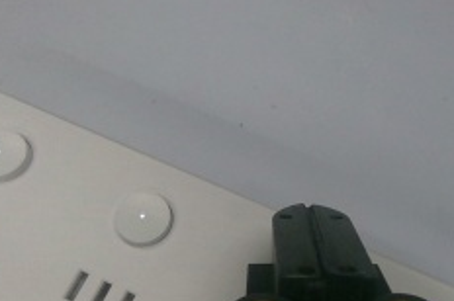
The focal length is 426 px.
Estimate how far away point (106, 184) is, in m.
0.111
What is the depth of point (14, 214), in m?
0.106
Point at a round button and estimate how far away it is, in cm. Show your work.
Location: (143, 219)
Edges: (116, 219), (173, 219)
Apparent size = 173 - 116 = 57 px
Actual size ≈ 1.4 cm
Depth = focal length × actual size / apparent size = 426 × 1.4 / 57 = 10.5 cm
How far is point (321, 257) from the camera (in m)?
0.080
